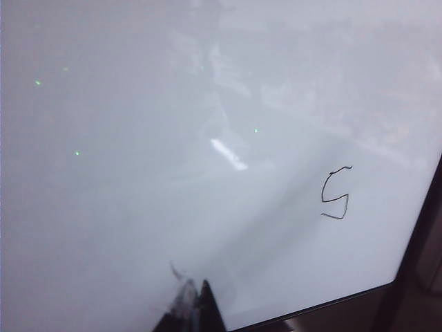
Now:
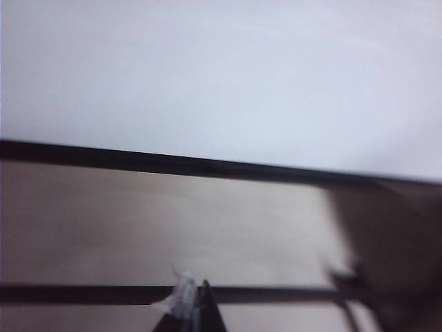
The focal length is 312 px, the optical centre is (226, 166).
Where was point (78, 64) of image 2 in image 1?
out of view
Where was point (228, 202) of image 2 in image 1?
out of view
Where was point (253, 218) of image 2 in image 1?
out of view
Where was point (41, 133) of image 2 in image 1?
out of view
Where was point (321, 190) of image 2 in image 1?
out of view
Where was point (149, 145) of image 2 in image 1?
out of view
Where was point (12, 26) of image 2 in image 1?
out of view
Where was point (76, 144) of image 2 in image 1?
out of view
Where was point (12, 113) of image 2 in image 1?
out of view
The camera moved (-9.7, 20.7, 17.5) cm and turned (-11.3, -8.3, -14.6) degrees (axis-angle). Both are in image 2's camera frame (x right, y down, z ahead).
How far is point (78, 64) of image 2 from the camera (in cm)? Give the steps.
In image 1: out of view, so can't triangulate
Depth by eye ≈ 36.4 cm
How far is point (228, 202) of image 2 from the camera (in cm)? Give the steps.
In image 1: out of view, so can't triangulate
Depth by eye ≈ 49.0 cm
